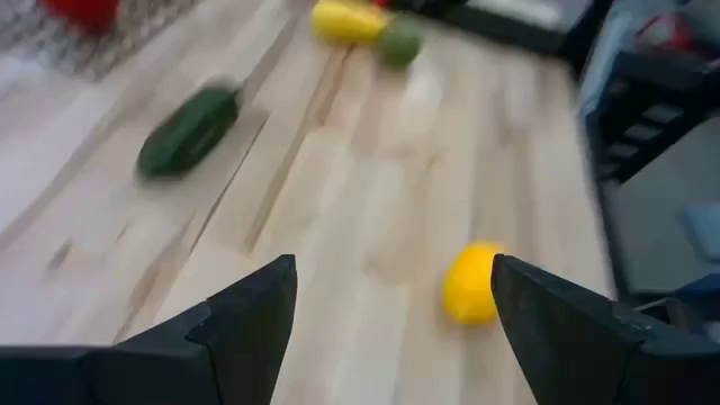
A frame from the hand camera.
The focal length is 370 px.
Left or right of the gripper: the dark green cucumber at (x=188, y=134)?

left

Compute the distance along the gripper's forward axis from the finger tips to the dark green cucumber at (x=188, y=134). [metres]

About 0.217 m.

